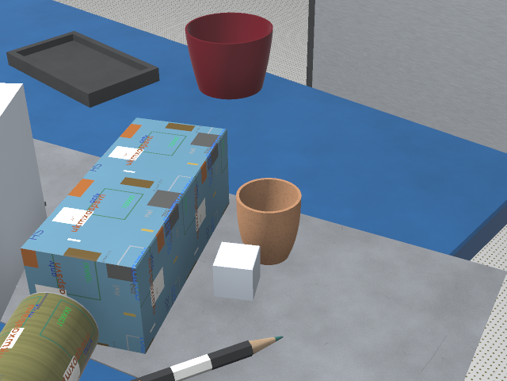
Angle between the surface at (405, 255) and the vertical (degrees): 90
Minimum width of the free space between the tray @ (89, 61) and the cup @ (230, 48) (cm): 4.0
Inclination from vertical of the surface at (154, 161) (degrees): 90
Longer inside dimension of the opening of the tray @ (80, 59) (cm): 14.3
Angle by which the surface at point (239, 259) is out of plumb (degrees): 90
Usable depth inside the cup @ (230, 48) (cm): 6.0
